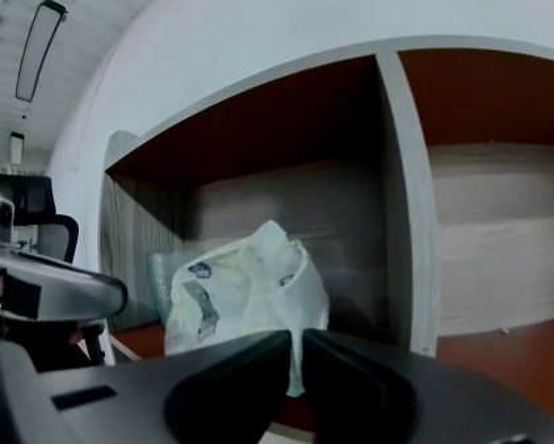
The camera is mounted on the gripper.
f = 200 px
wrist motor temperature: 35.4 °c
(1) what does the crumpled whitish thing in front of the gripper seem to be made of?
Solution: thin plastic
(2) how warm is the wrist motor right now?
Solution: 35.4 °c
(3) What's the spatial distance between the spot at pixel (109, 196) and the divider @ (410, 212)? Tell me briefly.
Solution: Around 29.9 cm, point to point.
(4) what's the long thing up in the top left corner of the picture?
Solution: a ceiling light
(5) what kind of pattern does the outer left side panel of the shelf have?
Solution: grey wood grain
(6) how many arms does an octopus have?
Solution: eight
